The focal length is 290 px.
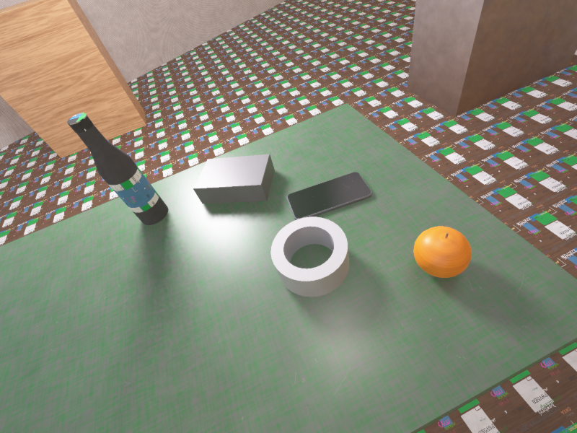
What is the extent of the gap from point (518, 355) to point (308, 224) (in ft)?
0.996

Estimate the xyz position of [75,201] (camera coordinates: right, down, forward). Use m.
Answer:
(-1.381, -0.096, 1.908)

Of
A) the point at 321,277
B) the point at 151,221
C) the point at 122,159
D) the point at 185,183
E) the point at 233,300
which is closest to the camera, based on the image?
the point at 321,277

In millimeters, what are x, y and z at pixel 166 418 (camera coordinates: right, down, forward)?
(-153, 254, 369)

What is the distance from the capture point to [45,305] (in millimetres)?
528

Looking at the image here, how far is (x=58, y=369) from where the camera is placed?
443 millimetres

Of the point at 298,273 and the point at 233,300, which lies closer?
the point at 298,273

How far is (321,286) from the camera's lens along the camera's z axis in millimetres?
416

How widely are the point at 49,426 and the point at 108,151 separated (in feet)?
1.324

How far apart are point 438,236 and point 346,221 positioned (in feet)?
0.531

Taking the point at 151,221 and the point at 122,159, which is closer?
the point at 122,159

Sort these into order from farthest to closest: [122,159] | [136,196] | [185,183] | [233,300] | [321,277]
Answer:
[185,183], [136,196], [122,159], [233,300], [321,277]

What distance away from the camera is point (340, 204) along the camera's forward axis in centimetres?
53.3

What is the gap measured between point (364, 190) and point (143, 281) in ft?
1.403

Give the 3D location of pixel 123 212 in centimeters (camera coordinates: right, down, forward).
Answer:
(-36.8, -0.9, 65.8)

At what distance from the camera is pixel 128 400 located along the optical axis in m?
0.393

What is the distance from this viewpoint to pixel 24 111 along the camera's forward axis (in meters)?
2.057

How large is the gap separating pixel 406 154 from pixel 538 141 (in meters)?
1.322

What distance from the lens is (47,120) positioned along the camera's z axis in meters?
2.144

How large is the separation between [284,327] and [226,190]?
0.290m

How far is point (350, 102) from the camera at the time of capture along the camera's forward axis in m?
2.016

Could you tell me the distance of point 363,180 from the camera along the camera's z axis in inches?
22.06
